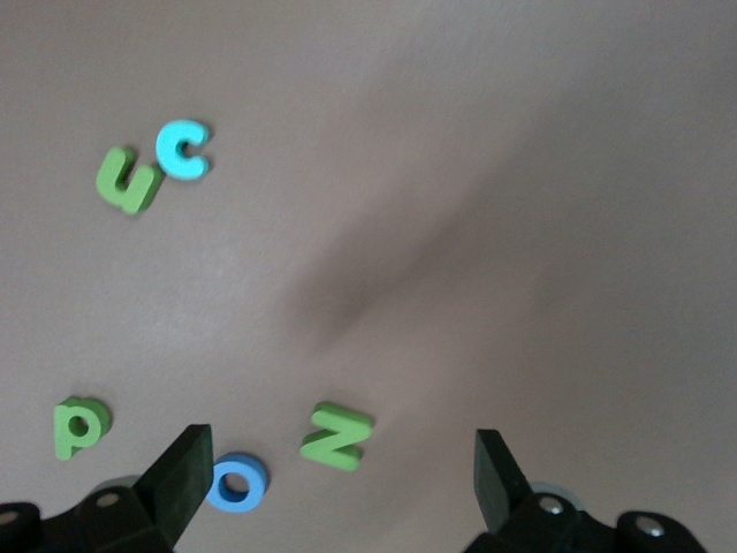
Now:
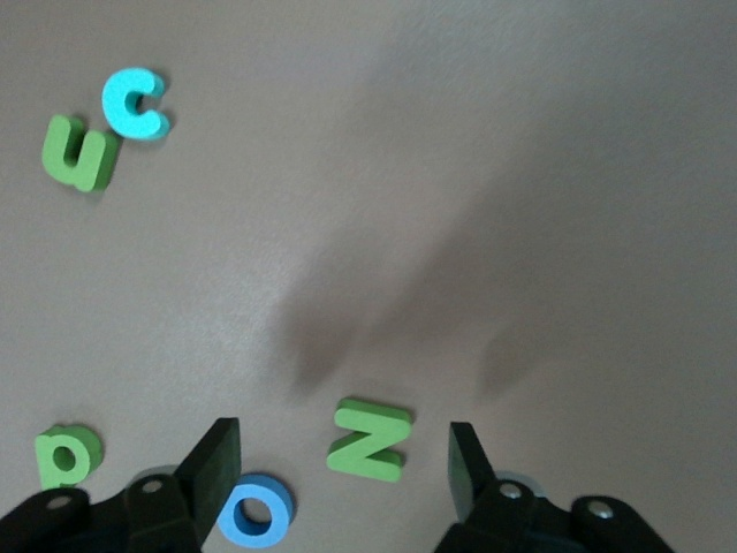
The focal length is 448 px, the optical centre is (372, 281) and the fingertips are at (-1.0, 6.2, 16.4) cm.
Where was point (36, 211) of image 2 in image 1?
[82, 221]
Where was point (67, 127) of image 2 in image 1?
[122, 158]
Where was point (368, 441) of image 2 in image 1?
[336, 438]
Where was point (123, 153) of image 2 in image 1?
[165, 184]
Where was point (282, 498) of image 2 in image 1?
[260, 474]
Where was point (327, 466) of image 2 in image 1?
[299, 453]
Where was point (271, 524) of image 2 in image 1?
[248, 494]
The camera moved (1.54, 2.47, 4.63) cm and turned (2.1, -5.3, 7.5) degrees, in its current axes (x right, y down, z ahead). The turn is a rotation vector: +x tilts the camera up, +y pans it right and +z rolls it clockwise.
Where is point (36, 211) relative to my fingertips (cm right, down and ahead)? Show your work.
Same point in image 1: (82, 221)
Lens distortion: small
Without the rotation = (82, 221) rotated by (-2.1, 5.3, -7.5) degrees = (134, 274)
Disparity in x = 134 - 36 = 98 px
Pixels from centre = 134 - 372 = -238 px
Depth = (focal length * move right - pixels from centre * move ahead) / disparity = (448 * 1.54 - (-238) * 4.63) / 98 = (689.92 - (-1101.94)) / 98 = 1791.86 / 98 = 18.3 cm
Right of the camera: about -13.9 cm
Down from the camera: about -2.9 cm
From the fingertips = (right, down, depth) - fingertips = (-13.9, -2.9, 18.3) - (-1.0, 6.2, 16.4) = (-12.9, -9.1, 1.9) cm
Is that point where the fingertips would close? no
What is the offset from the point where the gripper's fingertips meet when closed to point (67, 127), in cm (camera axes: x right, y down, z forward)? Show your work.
Same point in image 1: (122, 158)
Lens distortion: small
Without the rotation = (122, 158) rotated by (-2.1, 5.3, -7.5) degrees = (164, 210)
Disparity in x = 164 - 67 = 97 px
Pixels from centre = 164 - 372 = -208 px
Depth = (focal length * move right - pixels from centre * move ahead) / disparity = (448 * 1.54 - (-208) * 4.63) / 97 = (689.92 - (-963.04)) / 97 = 1652.96 / 97 = 17.0 cm
Right of the camera = (x - centre x) * depth / focal length = (67 - 372) * 17.0 / 448 = -11.6 cm
Down from the camera = (y - centre y) * depth / focal length = (127 - 281) * 17.0 / 448 = -5.8 cm
From the fingertips = (right, down, depth) - fingertips = (-11.6, -5.8, 17.0) - (-1.0, 6.2, 16.4) = (-10.6, -12.0, 0.6) cm
Is that point where the fingertips would close? no
